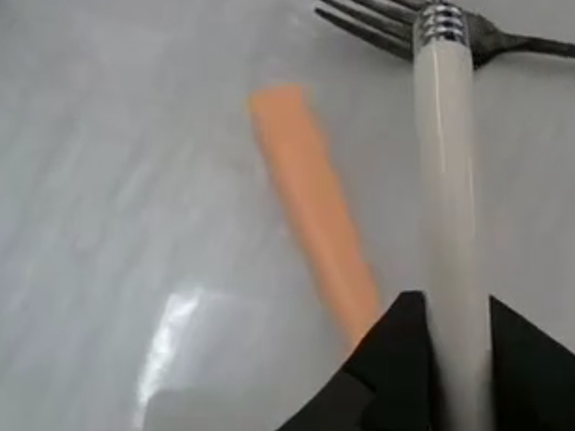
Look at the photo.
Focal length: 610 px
Need to know the nearer one: the surface at (x=339, y=332) or the surface at (x=519, y=366). the surface at (x=519, y=366)
Can you measure the surface at (x=339, y=332) to the surface at (x=133, y=362)? 6.5 cm
So how far away from us is the surface at (x=246, y=248) in this picture? 20.8 cm
The surface at (x=283, y=291) is less than 50 cm from camera, true? Write 1 for yes and 0 for no. 1
